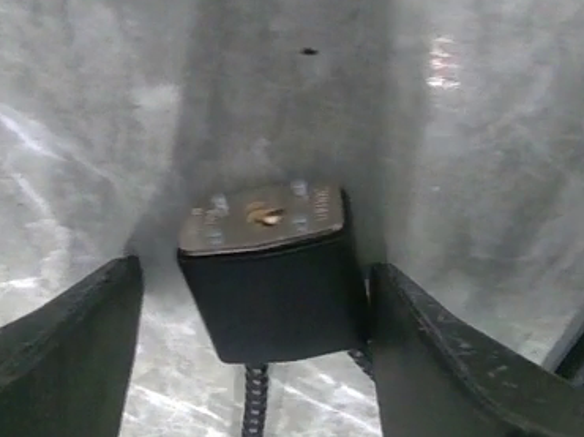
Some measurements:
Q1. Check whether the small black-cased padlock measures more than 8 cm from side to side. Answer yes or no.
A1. no

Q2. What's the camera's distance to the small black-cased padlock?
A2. about 12.5 cm

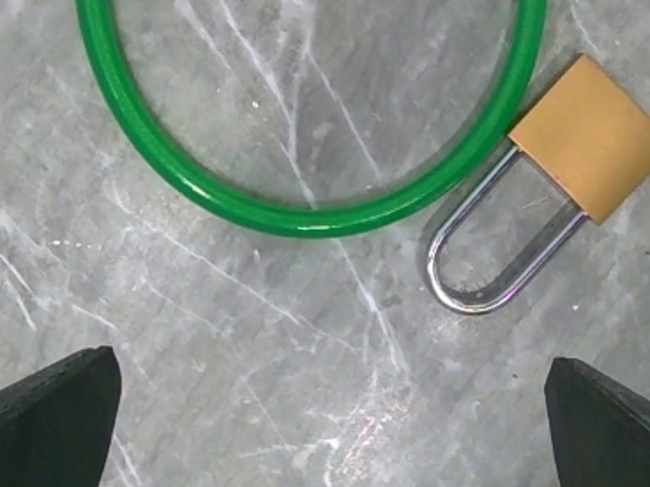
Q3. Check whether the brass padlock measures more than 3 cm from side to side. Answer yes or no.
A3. yes

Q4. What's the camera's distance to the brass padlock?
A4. about 31.0 cm

